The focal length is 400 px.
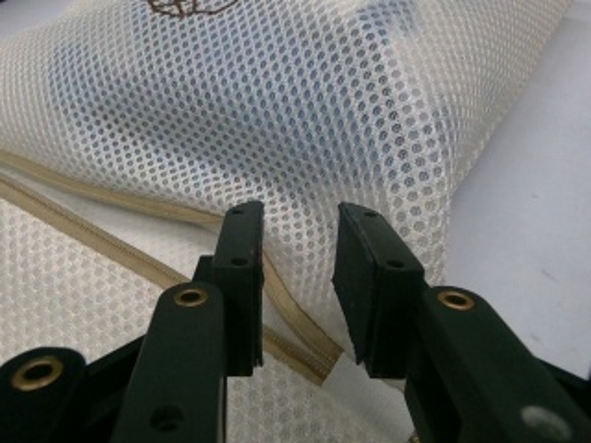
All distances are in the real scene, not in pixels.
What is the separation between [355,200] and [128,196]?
0.097 metres

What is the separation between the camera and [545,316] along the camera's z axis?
0.467 feet

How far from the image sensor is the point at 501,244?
0.161 metres

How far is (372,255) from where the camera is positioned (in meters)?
0.079

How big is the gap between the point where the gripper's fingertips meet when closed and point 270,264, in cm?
1.9

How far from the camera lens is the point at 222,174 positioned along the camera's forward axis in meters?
0.139

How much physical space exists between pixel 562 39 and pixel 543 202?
136mm

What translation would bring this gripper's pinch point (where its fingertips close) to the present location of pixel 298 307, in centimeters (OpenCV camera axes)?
(0.0, 1.9, 0.8)

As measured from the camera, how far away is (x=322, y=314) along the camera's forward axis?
0.115 m

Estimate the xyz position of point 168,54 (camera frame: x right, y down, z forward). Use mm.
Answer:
(-48, -63, 147)

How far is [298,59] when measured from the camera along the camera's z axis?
11.8 centimetres

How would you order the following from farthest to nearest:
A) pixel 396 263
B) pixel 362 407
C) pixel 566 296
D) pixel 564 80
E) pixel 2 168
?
pixel 564 80, pixel 2 168, pixel 566 296, pixel 362 407, pixel 396 263

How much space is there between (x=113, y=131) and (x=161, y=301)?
11.4 centimetres

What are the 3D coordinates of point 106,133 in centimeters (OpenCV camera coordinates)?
(-7.7, -3.6, 15.7)

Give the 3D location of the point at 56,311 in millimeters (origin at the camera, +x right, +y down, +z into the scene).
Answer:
(-81, 30, 129)

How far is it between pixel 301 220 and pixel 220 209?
0.032 metres

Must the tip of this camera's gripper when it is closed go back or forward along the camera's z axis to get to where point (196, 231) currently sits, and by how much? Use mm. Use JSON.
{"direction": "forward", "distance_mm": 44}

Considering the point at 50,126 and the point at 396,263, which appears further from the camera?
the point at 50,126

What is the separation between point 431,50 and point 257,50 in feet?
0.169

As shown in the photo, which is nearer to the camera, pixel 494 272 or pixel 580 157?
pixel 494 272

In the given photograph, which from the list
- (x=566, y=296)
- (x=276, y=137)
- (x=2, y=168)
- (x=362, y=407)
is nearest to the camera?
(x=362, y=407)

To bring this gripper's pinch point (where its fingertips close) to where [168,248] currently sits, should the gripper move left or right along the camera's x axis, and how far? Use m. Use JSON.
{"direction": "left", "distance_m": 0.050}

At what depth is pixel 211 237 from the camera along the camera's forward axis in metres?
0.153

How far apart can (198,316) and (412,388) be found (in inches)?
1.63

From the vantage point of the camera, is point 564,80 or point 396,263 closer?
point 396,263

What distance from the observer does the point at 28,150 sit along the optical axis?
17.0 centimetres

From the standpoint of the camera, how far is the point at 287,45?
120 mm
